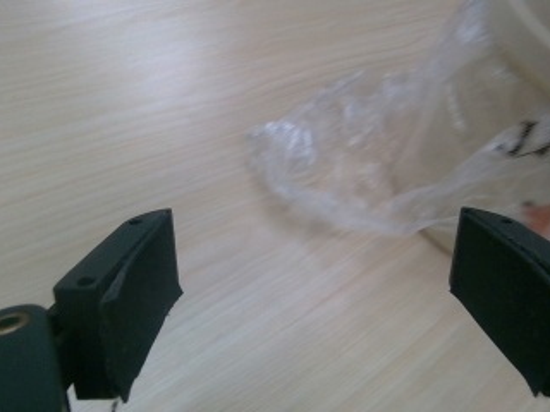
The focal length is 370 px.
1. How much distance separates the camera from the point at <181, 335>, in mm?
183 millimetres
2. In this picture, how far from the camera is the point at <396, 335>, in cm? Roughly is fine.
20 centimetres
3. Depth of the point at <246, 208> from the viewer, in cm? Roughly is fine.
23 centimetres
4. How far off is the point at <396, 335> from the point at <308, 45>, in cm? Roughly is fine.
28 centimetres
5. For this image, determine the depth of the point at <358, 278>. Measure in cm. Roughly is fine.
22 centimetres
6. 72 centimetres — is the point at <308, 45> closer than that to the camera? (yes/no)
yes
